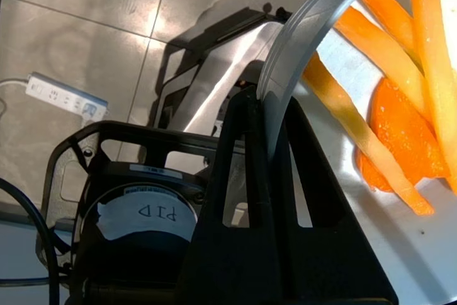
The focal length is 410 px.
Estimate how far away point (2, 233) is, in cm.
114.1
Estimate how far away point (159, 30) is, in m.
1.092
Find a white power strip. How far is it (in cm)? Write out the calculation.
Position in the image: (46, 89)
Edges: (28, 82), (105, 114)
Size in pixels = √((105 − 28)² + (114 − 82)²) = 83 px
Actual size ≈ 21.3 cm
Depth = focal length × actual size / size in pixels = 410 × 21.3 / 83 = 105.2 cm
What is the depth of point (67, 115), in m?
1.158
